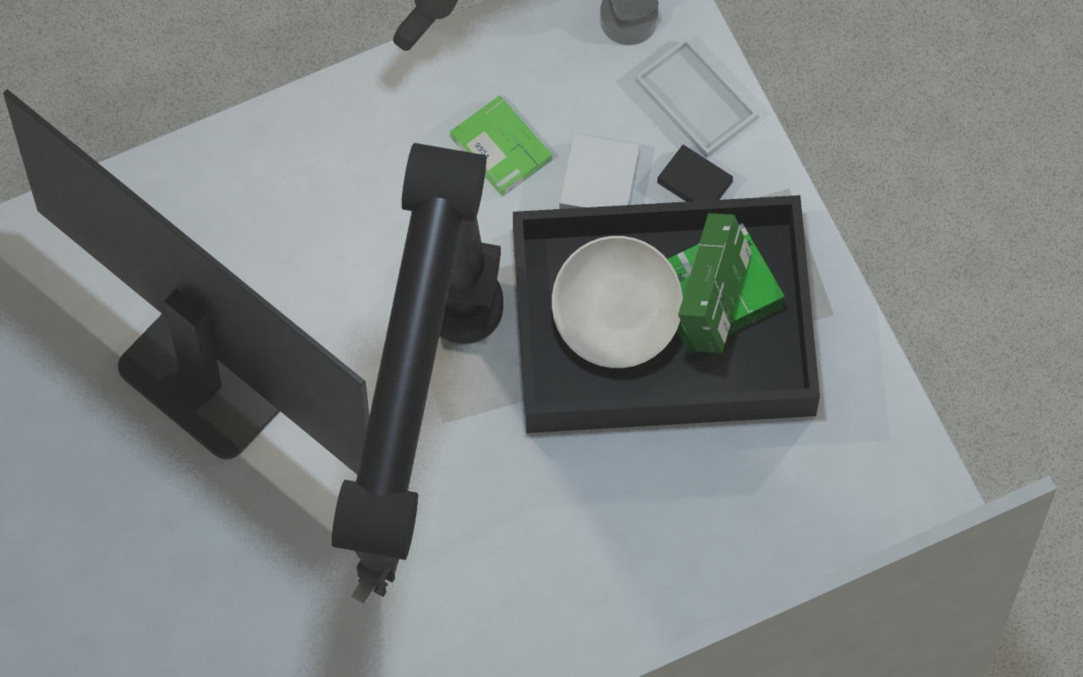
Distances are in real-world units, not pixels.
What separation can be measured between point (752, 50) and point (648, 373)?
1.231m

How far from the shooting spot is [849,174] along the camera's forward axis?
6.407 meters

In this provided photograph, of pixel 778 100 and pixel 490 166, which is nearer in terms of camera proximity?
pixel 490 166

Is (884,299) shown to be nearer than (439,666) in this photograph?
No

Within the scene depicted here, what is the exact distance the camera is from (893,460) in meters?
5.354

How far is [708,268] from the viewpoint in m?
5.289

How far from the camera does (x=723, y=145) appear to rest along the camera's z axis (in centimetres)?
552.8

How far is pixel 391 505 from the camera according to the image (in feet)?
15.558

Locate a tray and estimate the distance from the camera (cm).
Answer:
[696,97], 555.2 cm

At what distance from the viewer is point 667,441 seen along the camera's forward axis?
5.363 m

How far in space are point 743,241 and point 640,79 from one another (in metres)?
0.326

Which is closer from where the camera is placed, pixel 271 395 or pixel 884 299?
pixel 271 395

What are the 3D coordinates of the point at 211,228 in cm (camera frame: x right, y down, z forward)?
(-46.3, -15.4, 547.8)

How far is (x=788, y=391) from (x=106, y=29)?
1.698 m

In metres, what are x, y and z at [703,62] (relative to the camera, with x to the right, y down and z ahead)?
(0.231, -0.394, 5.564)

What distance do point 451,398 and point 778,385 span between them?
1.484 ft

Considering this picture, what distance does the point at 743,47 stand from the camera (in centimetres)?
649.2

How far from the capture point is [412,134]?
5533 mm
